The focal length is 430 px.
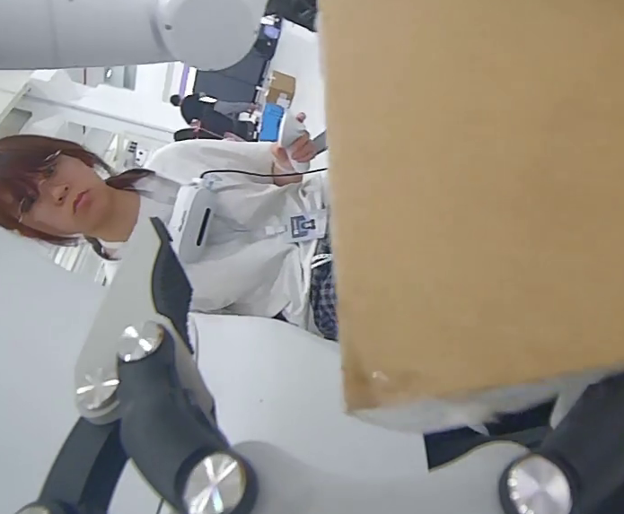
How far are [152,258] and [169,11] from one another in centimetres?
37.8

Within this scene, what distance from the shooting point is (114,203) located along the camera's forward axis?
2.904 feet

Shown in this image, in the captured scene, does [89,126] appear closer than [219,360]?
No

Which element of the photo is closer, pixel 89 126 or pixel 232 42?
pixel 232 42

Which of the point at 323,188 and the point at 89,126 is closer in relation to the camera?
the point at 323,188

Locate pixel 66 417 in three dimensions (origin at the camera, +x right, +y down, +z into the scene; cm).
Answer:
(-11.9, 7.8, 24.3)

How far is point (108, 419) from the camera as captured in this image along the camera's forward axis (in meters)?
0.089

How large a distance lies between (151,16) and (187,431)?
440mm

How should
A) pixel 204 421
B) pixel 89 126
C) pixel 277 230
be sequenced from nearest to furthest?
pixel 204 421, pixel 277 230, pixel 89 126

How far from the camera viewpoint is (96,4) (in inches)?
15.24

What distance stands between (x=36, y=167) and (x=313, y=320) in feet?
1.847

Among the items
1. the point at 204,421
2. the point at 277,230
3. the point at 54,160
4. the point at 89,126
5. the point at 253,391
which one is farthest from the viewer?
the point at 89,126

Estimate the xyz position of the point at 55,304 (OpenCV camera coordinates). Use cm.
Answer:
(-15.1, 2.7, 28.8)

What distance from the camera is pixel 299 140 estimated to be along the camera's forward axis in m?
0.984

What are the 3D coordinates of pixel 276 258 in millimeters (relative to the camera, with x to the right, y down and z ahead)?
(-77, 3, 953)

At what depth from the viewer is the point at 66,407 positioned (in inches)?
9.66

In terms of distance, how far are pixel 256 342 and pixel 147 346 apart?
0.239 metres

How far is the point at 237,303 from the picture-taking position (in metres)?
0.946

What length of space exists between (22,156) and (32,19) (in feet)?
1.626

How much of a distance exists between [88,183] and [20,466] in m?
0.718

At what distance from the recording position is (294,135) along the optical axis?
991 millimetres

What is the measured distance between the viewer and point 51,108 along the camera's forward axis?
19.590ft

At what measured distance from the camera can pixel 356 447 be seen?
30.9cm
